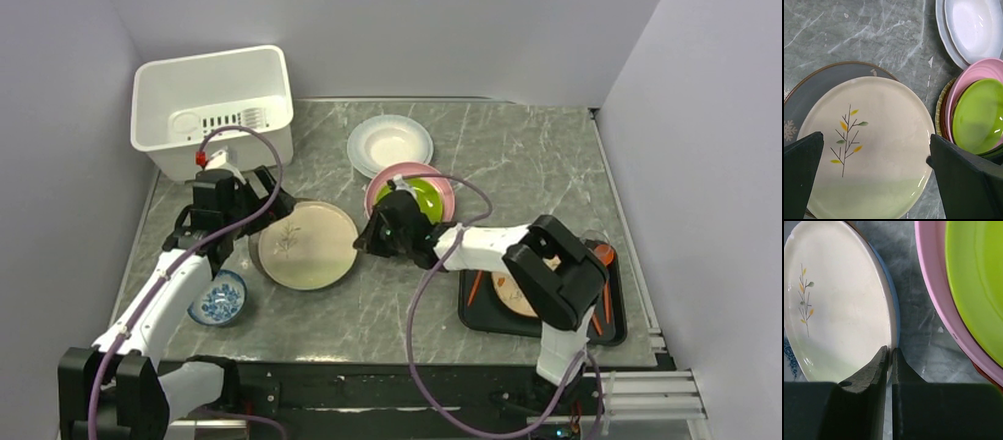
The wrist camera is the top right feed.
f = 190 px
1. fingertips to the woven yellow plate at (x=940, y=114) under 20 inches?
yep
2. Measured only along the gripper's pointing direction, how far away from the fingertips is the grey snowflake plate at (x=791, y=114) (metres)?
0.049 metres
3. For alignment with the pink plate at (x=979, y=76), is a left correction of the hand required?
nope
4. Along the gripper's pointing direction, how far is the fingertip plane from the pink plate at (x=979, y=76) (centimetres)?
20.0 centimetres
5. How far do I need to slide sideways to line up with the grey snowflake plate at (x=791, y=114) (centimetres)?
left: 9.7 centimetres
